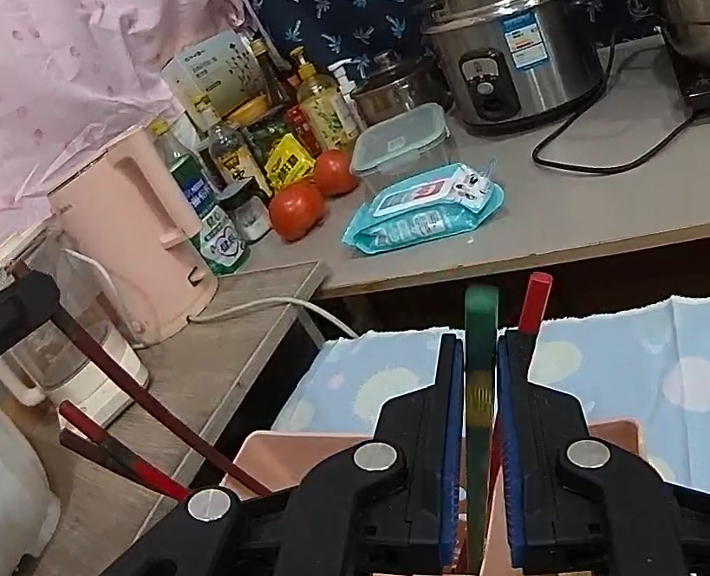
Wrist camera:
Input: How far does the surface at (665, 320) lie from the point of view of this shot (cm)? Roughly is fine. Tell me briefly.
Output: 37 cm or so.
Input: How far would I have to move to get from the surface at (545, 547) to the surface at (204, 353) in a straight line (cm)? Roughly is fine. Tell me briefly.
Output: 57 cm
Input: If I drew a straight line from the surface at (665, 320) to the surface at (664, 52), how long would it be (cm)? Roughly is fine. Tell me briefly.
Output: About 65 cm.
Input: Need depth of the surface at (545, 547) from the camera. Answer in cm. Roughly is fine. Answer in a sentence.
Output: The camera is 6 cm from the surface at (545, 547).
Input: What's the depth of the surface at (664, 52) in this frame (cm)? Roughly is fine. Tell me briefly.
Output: About 76 cm from the camera.
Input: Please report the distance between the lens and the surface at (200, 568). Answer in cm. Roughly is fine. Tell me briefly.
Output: About 6 cm from the camera.
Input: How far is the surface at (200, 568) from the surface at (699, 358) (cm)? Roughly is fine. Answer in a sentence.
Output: That's roughly 37 cm.
